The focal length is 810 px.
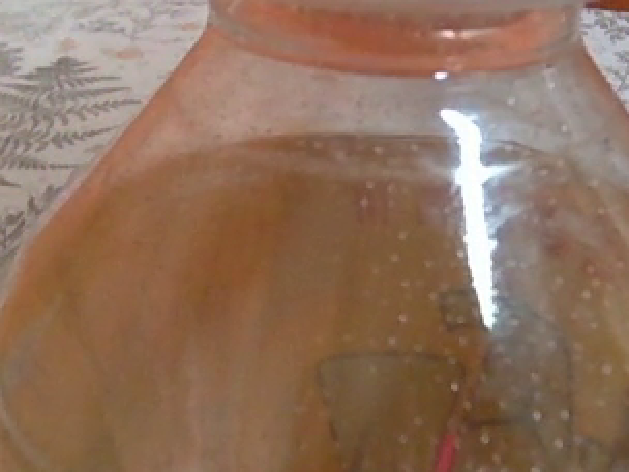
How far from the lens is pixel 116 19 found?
54.2 centimetres

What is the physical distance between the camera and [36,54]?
491mm

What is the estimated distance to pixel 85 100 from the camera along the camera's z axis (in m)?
0.43

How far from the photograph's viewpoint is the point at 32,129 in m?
0.41

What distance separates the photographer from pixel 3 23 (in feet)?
1.77

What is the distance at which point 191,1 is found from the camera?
1.893 feet

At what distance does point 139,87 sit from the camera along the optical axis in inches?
17.60
